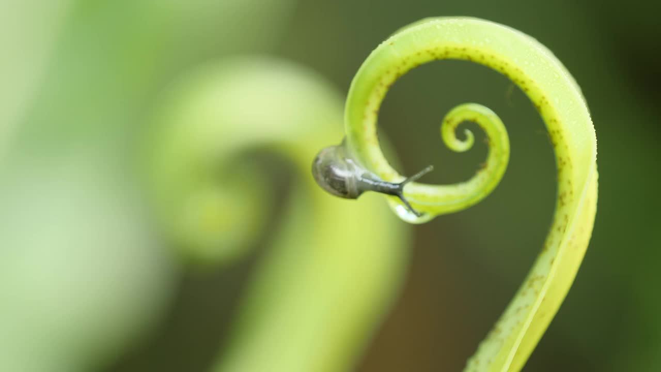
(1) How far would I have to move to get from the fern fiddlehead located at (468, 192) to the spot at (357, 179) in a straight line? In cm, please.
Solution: Measured point to point, the fern fiddlehead located at (468, 192) and the spot at (357, 179) are 1.0 cm apart.
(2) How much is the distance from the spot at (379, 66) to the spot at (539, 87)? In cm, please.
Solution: Between the spot at (379, 66) and the spot at (539, 87), the distance is 1.4 cm.
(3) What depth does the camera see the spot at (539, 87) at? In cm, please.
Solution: In this image, the depth of the spot at (539, 87) is roughly 8.6 cm.
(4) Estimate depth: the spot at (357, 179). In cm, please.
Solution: The spot at (357, 179) sits 9.3 cm from the camera.
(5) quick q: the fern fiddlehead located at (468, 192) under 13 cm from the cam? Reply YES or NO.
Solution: YES
